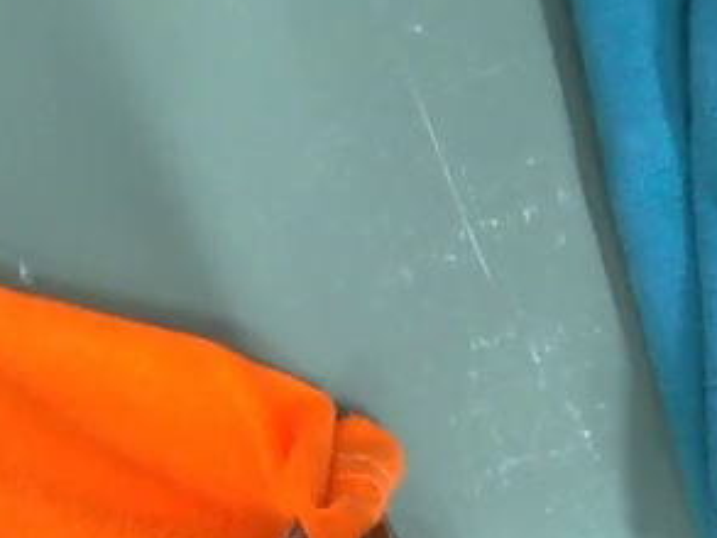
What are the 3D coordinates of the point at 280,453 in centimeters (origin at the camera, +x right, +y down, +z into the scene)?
(-1.2, 2.7, 14.1)

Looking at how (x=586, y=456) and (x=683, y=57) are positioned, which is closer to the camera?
(x=683, y=57)

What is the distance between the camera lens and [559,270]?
14.9 cm

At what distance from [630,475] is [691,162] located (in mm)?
53

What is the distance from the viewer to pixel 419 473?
0.15 metres

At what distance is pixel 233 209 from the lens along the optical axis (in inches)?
5.59

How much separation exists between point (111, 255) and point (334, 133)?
0.121ft

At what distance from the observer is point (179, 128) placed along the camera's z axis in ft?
0.46

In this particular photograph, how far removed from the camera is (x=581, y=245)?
0.487 feet

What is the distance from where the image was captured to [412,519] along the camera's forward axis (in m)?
0.15

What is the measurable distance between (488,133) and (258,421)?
0.05m

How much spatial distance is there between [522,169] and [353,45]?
0.03 meters

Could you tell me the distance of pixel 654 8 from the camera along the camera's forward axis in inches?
5.09

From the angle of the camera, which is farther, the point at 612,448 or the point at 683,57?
the point at 612,448

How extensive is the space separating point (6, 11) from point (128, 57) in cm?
1.7

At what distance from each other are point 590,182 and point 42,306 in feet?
0.27

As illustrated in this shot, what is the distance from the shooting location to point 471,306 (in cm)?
14.8

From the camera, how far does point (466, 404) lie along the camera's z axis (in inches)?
5.91

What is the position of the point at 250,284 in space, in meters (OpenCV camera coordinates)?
(-0.016, 0.003, 0.144)

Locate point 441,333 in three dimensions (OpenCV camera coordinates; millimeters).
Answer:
(13, 10, 148)
